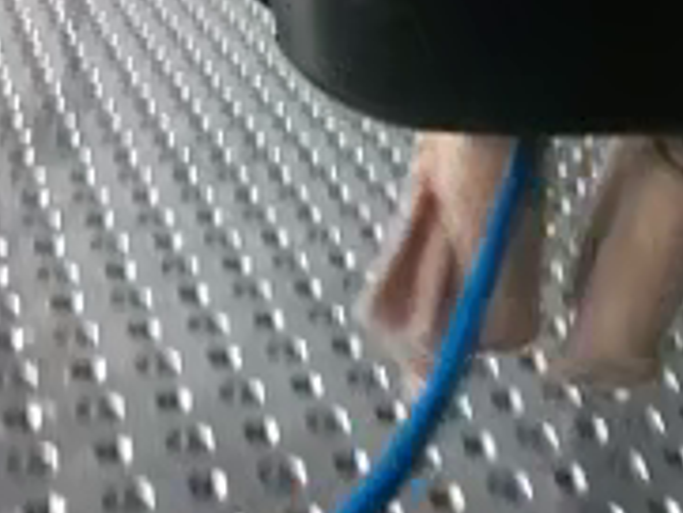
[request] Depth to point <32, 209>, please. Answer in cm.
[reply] 31.3 centimetres.
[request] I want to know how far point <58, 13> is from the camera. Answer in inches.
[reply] 18.8 inches.
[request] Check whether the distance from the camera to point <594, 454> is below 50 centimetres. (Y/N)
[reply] Y.
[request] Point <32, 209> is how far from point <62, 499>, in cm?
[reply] 12.0 centimetres.
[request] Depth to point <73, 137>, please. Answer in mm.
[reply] 362 millimetres.
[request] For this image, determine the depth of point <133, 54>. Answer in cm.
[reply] 44.4 centimetres.
